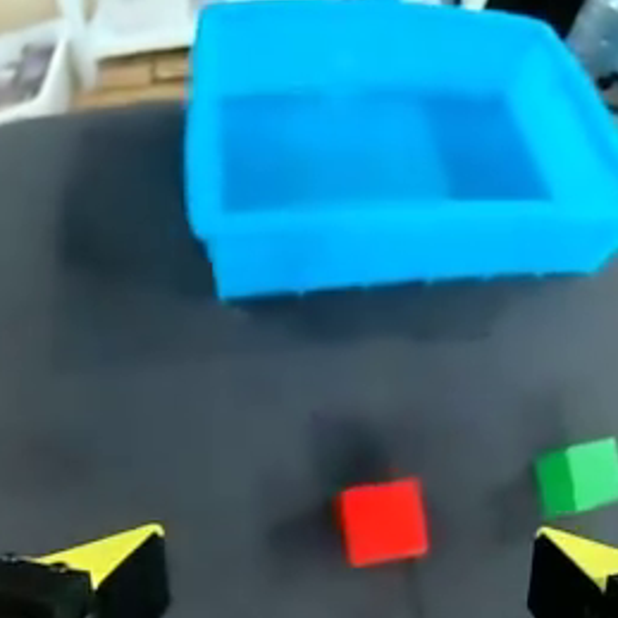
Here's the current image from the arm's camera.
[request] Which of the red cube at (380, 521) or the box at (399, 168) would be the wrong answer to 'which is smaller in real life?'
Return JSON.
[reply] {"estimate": "the box"}
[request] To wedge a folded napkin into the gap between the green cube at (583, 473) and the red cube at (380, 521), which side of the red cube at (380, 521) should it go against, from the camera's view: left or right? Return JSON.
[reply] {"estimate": "right"}
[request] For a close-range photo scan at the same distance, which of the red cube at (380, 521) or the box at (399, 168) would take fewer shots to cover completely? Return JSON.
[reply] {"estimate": "the red cube"}
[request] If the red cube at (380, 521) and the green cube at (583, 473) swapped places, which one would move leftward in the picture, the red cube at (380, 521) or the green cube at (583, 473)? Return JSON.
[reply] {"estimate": "the green cube"}
